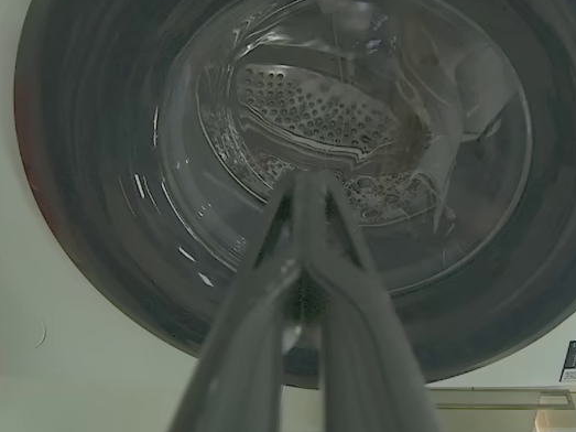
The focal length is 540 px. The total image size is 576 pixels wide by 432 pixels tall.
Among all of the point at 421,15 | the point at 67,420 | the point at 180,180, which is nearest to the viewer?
the point at 421,15

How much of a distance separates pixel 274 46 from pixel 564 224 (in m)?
0.267

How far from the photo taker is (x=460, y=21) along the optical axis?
359mm

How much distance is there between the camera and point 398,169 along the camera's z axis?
1.545ft

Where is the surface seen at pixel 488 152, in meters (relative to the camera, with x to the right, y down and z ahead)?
(0.158, -0.050, 0.414)

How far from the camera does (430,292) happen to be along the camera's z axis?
0.496 metres

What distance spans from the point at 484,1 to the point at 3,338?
23.26 inches

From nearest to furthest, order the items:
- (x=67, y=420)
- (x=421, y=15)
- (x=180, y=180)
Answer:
(x=421, y=15)
(x=180, y=180)
(x=67, y=420)

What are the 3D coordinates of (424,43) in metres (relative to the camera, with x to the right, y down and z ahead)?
(0.102, -0.128, 0.384)

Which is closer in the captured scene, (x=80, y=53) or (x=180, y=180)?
(x=80, y=53)

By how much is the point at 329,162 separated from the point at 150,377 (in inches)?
12.78

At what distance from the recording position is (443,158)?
17.53 inches

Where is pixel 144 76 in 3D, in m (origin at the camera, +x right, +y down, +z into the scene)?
(-0.110, -0.108, 0.408)

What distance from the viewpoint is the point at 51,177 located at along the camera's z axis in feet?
1.438

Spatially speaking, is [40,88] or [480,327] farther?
[480,327]

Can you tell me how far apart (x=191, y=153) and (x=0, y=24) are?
178mm

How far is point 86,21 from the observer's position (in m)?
0.371

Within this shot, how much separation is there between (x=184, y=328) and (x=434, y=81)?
32.7cm

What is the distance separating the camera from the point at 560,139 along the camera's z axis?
0.376 m

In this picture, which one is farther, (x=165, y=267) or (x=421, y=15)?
(x=165, y=267)

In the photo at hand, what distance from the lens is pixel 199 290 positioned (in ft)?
1.694

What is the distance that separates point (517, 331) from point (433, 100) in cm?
21.9

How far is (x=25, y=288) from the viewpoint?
55.7cm
